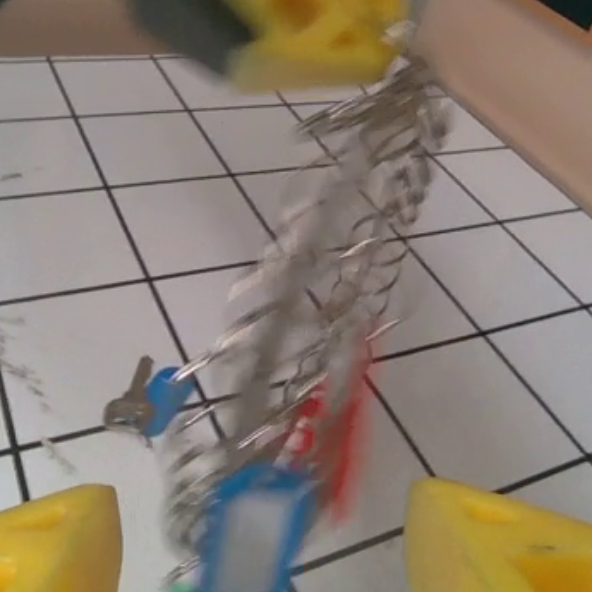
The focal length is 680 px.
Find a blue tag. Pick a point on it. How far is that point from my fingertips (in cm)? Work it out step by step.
Where the fingertips would meet: at (263, 518), depth ≈ 9.3 cm
Blue tag: at (261, 508), depth ≈ 14.7 cm
Ahead = object depth − fingertip depth = 14.7 − 9.3 = 5.4 cm
Right of the fingertips ≈ 0.1 cm
Down from the fingertips ≈ 1.8 cm
Straight-line distance = √(ahead² + right² + down²) = √(5.4² + 0.1² + 1.8²) = 5.7 cm
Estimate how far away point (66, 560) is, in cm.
7.0
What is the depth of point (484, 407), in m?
0.403
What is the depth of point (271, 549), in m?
0.150
